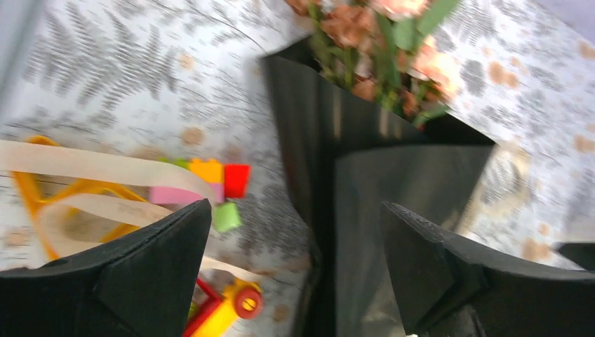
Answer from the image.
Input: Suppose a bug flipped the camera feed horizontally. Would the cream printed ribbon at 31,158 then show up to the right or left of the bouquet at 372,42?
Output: right
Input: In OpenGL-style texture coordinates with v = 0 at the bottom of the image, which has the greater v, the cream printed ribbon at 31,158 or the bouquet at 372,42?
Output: the bouquet
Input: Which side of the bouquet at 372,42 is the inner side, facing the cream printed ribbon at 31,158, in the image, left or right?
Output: left
